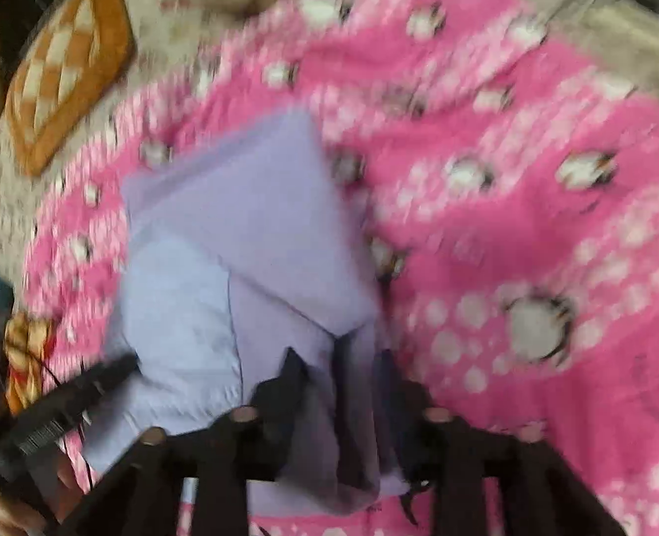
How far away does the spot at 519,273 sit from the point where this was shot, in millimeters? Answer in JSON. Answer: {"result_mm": 166}
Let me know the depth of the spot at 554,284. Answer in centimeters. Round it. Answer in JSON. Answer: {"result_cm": 15}
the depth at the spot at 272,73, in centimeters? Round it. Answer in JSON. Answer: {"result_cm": 28}
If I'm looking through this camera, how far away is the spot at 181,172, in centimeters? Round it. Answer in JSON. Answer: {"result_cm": 23}
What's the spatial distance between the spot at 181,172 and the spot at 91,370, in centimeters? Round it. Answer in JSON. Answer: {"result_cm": 17}
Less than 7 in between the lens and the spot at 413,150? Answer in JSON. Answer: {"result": false}
